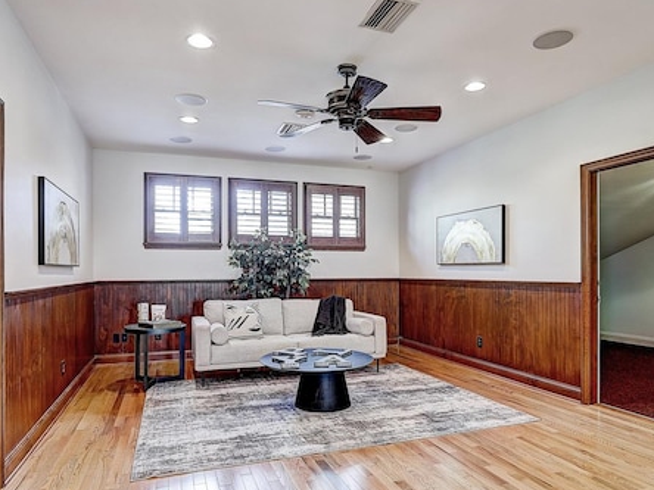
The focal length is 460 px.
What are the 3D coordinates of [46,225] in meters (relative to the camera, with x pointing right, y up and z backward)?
(-2.07, 0.14, -3.43)

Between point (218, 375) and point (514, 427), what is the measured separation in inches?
127

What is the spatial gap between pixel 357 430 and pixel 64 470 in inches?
76.8

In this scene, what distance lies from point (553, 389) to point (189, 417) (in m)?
3.43

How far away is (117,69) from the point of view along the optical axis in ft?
12.3

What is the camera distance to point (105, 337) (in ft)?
19.5

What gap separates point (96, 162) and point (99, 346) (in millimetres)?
2395

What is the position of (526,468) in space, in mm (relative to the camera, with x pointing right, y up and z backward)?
(1220, -1370, -2744)

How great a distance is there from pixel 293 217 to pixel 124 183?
2330mm

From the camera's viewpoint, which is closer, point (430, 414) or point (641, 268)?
point (430, 414)

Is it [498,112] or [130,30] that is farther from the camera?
[498,112]

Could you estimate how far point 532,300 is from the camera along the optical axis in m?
4.81

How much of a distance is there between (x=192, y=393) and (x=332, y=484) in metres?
2.38

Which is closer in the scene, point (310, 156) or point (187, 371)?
point (187, 371)

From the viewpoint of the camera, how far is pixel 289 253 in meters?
6.11

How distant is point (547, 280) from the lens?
4639 mm

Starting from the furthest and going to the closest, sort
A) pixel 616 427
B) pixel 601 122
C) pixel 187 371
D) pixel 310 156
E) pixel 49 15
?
1. pixel 310 156
2. pixel 187 371
3. pixel 601 122
4. pixel 616 427
5. pixel 49 15

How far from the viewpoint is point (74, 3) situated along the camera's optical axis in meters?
2.83

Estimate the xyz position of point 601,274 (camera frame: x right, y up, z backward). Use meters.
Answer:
(4.45, -0.49, -7.45)

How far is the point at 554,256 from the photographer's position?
4.57 meters

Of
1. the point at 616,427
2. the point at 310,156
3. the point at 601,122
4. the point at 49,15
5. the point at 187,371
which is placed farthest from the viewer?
the point at 310,156

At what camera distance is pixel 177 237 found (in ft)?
20.9

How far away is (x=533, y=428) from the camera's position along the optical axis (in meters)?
3.45
